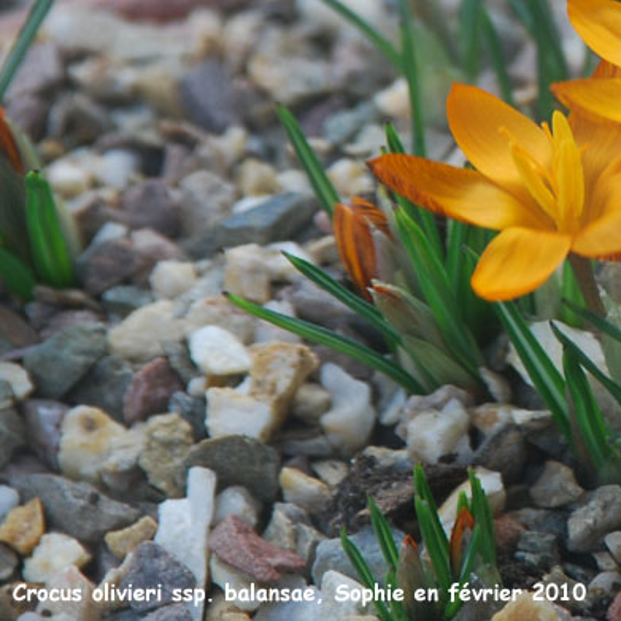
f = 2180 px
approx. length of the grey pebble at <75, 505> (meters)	0.014
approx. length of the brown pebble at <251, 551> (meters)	0.010
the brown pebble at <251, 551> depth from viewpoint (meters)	0.224
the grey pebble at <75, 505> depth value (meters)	0.232
